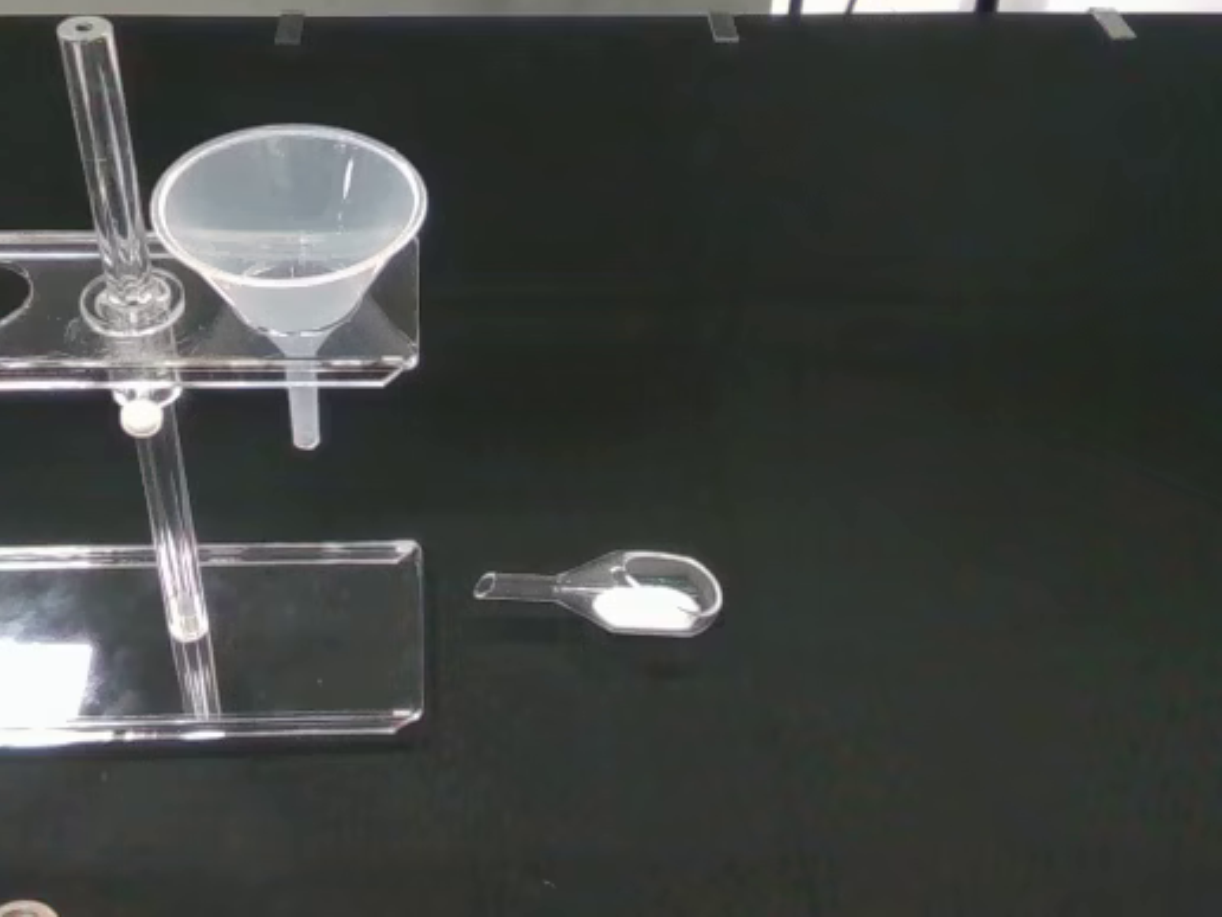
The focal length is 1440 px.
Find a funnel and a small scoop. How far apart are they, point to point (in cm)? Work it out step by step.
Funnel: pixel (292, 233), depth ≈ 51.2 cm
Small scoop: pixel (619, 593), depth ≈ 62.8 cm
Gap in the image plane ≈ 19.5 cm
Depth gap = 62.8 − 51.2 = 11.6 cm
Total distance = √(gap in the image plane² + depth gap²) = √(19.5² + 11.6²) = 22.7 cm
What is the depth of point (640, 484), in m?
0.690
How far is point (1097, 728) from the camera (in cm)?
59.2
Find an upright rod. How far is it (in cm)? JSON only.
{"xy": [114, 171], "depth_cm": 46.1}
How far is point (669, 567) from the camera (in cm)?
63.1
